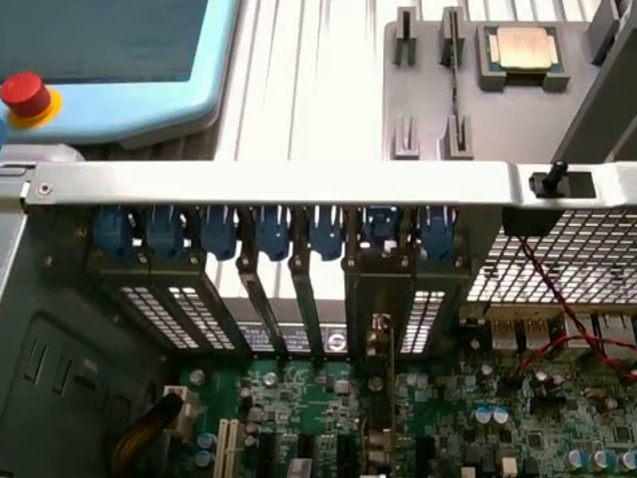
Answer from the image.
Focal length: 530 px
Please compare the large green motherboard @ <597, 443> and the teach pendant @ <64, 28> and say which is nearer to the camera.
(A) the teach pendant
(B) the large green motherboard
(B)
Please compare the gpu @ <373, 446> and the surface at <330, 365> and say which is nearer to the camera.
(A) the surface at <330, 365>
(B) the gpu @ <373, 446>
(B)
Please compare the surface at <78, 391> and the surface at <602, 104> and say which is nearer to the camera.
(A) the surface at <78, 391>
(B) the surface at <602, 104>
(A)
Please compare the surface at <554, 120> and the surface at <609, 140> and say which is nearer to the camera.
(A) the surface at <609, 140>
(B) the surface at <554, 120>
(A)
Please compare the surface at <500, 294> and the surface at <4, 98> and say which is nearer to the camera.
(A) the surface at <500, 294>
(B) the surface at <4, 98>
(A)
